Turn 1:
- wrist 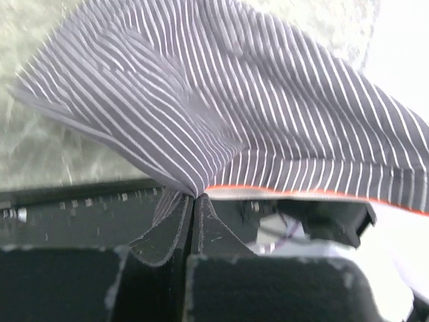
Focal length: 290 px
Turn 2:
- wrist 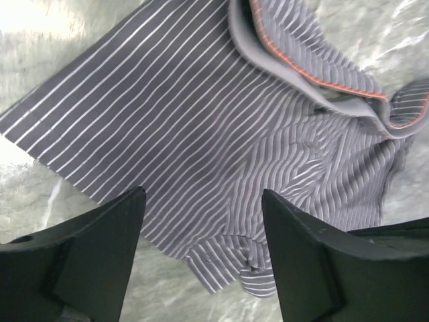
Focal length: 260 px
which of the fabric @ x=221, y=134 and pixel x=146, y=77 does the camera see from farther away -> The fabric @ x=221, y=134
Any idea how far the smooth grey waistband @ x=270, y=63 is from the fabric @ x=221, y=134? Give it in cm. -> Approximately 5.9cm
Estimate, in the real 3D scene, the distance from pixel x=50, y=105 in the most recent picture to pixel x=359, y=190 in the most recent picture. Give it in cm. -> Approximately 30.1cm
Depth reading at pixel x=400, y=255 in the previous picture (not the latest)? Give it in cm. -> Approximately 64.6cm
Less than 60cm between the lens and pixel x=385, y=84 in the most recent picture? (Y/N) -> Y
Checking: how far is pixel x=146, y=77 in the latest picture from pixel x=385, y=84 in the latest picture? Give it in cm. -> Approximately 23.1cm
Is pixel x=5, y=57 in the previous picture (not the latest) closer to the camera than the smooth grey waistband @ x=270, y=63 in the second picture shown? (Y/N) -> N
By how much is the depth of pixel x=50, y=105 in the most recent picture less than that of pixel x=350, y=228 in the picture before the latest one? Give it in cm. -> 26.2cm
